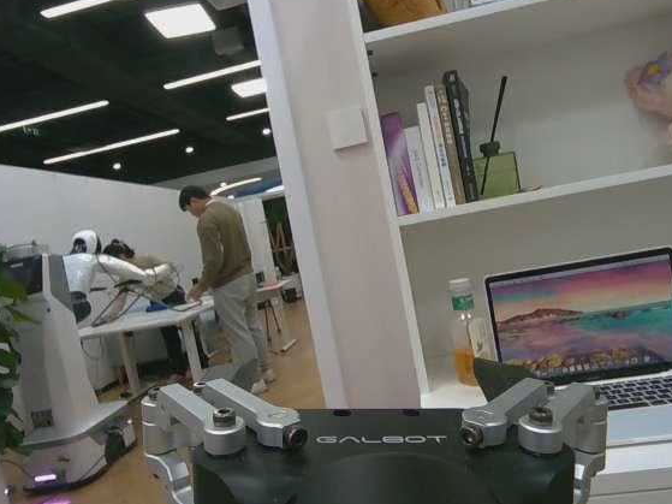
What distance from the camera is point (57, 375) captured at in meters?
2.571

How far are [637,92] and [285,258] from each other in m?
4.522

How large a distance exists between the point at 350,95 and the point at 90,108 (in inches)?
232.00

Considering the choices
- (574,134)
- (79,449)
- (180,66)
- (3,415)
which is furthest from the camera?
(180,66)

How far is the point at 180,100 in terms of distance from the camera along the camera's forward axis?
6.110m

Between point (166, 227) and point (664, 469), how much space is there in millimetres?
6236

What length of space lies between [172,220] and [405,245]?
223.50 inches

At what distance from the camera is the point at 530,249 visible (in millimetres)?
1090

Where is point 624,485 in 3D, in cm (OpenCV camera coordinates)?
(34.0, 27.5, 54.5)

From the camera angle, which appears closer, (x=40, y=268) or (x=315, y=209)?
(x=315, y=209)

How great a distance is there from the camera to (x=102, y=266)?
9.853 ft

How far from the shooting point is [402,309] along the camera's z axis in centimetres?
114.5

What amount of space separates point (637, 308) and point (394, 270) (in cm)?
52.0

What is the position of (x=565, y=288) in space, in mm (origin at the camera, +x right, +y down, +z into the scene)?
(383, 60, 781)

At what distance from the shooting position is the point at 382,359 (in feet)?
3.815

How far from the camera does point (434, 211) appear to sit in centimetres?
88.3

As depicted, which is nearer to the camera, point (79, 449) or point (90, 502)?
point (90, 502)

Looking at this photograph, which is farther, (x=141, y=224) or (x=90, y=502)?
(x=141, y=224)

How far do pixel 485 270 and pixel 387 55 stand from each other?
0.524m

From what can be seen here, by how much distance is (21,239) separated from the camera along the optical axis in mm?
3936

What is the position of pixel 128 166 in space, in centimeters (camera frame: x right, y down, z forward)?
(-286.6, -117.6, 655.4)

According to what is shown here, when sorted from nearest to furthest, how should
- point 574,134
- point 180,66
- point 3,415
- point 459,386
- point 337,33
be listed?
1. point 459,386
2. point 574,134
3. point 337,33
4. point 3,415
5. point 180,66

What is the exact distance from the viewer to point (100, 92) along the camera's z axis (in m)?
6.005
